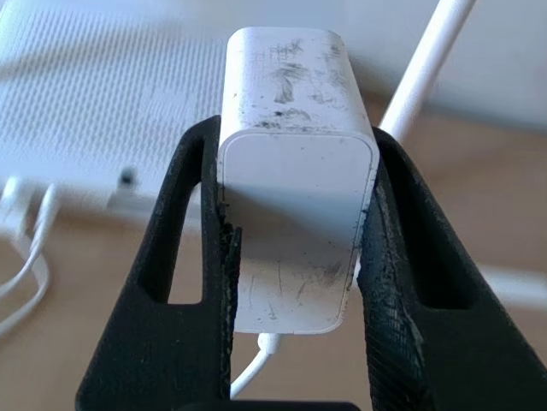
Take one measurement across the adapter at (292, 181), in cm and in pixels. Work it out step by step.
True span ~ 2.9 cm
Endpoints: (219, 181), (374, 181)
Span in pixels = 374 - 219 = 155 px
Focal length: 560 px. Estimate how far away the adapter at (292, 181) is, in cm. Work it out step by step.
Distance = focal length * true span / span in pixels = 560 * 2.9 / 155 = 10.5 cm
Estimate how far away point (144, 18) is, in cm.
33.4
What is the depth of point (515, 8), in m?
0.319
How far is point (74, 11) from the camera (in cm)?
32.7
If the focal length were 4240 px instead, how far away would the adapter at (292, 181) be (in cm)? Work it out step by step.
Distance = focal length * true span / span in pixels = 4240 * 2.9 / 155 = 79.3 cm
